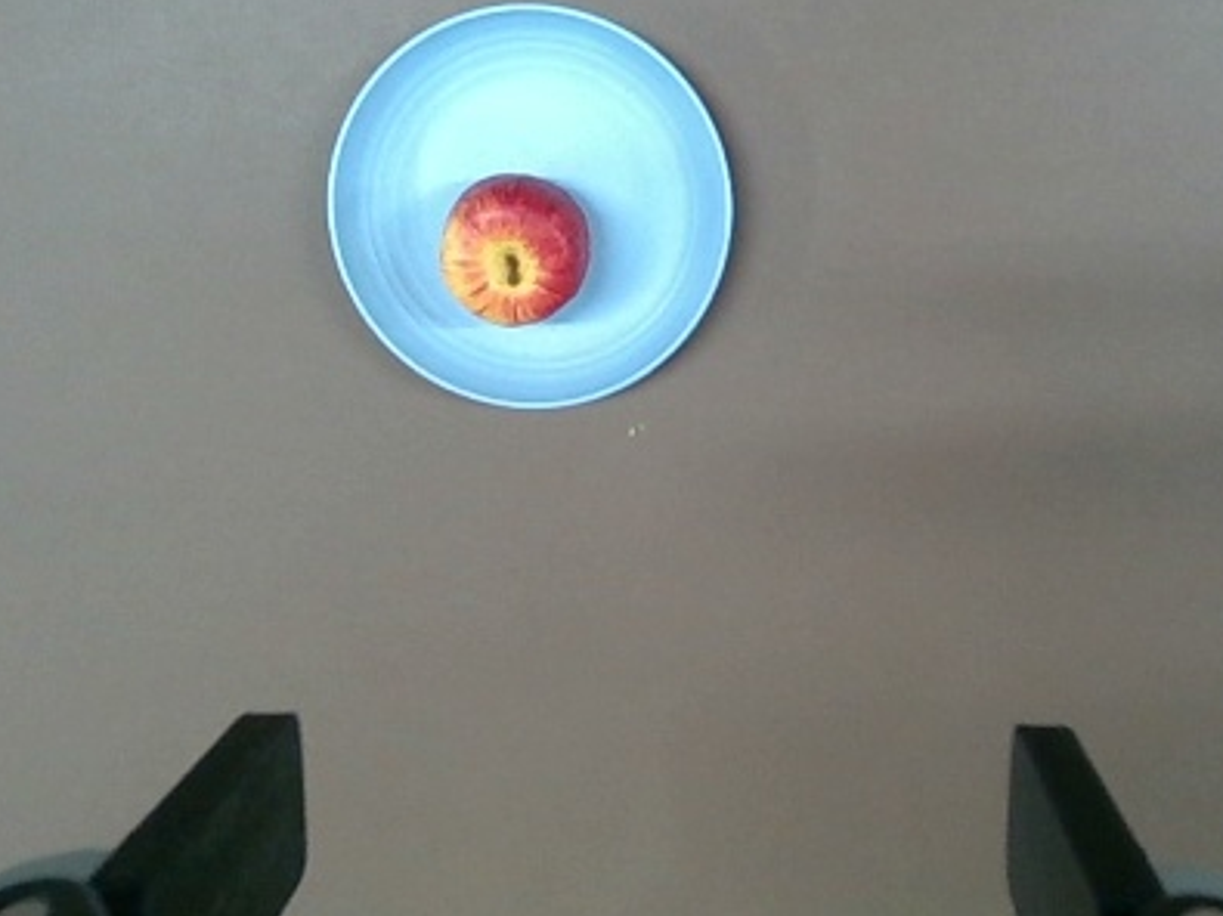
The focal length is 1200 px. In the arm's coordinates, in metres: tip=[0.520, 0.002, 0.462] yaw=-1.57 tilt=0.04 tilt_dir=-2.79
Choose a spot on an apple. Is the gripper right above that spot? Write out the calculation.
Apple: at (515, 233)
Where the gripper would land: (703, 350)
Offset right in the picture ≈ -0.084 m
Offset up in the picture ≈ 0.065 m
Picture right, in the arm's axes = (cos(yaw), sin(yaw)) = (cos(-1.57), sin(-1.57)) = (0.001, -1.000)
Picture up, in the arm's axes = (-sin(yaw), cos(yaw)) = (1.000, 0.001)
Move = offset right · picture right + offset up · picture up = -0.084 · (0.001, -1.000) + 0.065 · (1.000, 0.001) = (0.065, 0.084) m
Goal = tip + move = (0.520, 0.002) + (0.065, 0.084) = (0.585, 0.086) m
Distance to move = √(0.065² + 0.084²) = 0.106 m
Lined up (within 0.02 m)? 0.106 ≥ 0.02, so no
